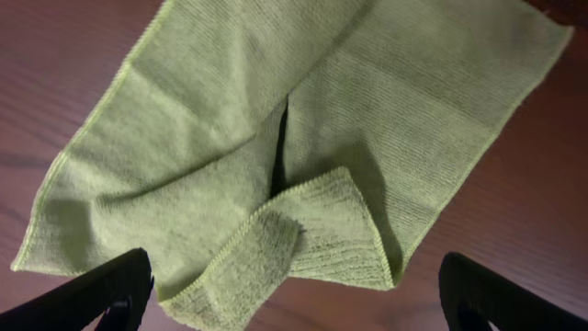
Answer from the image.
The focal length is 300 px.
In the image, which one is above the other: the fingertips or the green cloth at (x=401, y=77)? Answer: In the image, the green cloth at (x=401, y=77) is above the fingertips.
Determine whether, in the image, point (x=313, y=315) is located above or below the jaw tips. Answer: Point (x=313, y=315) appears below the jaw tips in the image.
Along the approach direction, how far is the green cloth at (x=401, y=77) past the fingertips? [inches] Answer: Looks like 4 inches.
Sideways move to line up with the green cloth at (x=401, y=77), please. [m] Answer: 0.06 meters right, more or less.
